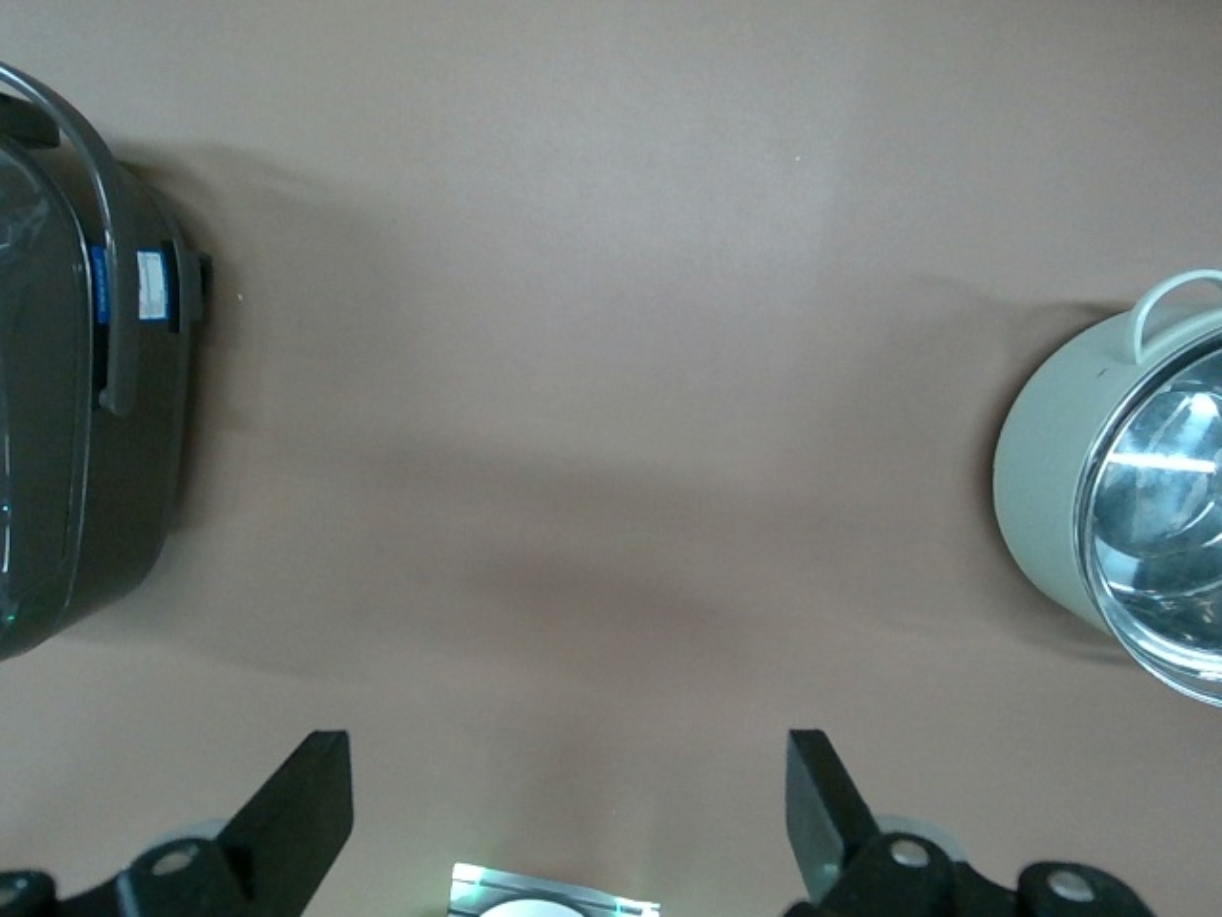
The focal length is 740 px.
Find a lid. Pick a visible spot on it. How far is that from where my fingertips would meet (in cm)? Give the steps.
Where the fingertips would meet: at (570, 746), depth ≈ 16.4 cm
Lid: at (1152, 526), depth ≈ 53.3 cm
Forward = object depth − fingertip depth = 53.3 − 16.4 = 36.9 cm
Right of the fingertips ≈ 40.0 cm
Down from the fingertips ≈ -1.9 cm
Total distance = √(forward² + right² + down²) = √(36.9² + 40.0² + (-1.9)²) = 54.5 cm
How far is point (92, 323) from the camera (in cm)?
44.1
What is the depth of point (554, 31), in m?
0.532
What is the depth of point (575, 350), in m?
0.579
